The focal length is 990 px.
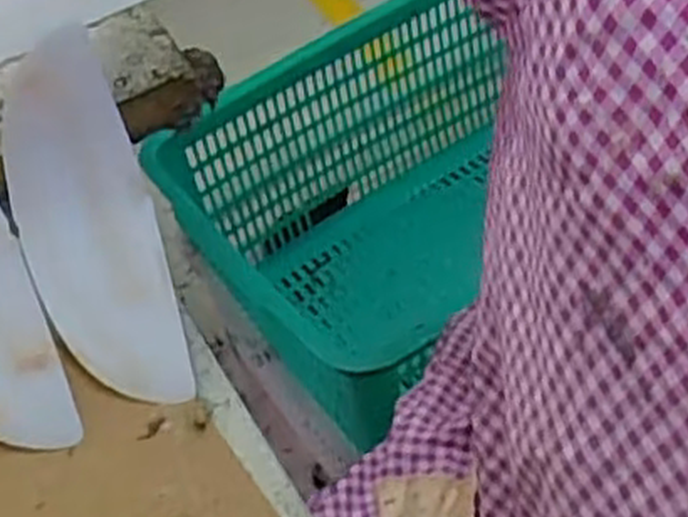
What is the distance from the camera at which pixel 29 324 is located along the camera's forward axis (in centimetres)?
50.4

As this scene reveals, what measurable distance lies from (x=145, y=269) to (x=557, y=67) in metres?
0.294

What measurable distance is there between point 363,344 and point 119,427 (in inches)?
25.05

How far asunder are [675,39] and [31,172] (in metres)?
0.379

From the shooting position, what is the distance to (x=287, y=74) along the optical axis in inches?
42.61

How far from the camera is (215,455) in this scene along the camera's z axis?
1.618 feet

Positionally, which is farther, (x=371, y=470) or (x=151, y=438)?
(x=371, y=470)

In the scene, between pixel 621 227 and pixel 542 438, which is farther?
pixel 542 438

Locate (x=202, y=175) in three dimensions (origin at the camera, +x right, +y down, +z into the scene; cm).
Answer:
(-15.8, -9.2, 108.9)

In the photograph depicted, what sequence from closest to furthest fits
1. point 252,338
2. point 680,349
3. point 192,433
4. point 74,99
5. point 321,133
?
point 680,349
point 192,433
point 74,99
point 252,338
point 321,133

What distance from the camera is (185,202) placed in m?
0.876

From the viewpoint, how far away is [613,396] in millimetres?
323

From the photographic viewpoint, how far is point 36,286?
51.2 centimetres

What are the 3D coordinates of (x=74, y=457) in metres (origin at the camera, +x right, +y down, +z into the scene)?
(-0.136, 0.100, 0.493)

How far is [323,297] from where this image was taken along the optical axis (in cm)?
115.1

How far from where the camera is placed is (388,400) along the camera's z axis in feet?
2.806

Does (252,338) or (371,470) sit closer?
(371,470)

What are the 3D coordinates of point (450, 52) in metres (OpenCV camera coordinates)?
(0.127, -0.248, 1.202)

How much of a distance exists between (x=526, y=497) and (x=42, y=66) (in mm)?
357

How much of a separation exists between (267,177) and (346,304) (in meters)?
0.173

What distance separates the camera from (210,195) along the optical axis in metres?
1.105

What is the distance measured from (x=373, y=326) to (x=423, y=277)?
0.268 ft

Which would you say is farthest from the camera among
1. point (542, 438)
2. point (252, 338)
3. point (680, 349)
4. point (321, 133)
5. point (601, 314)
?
point (321, 133)
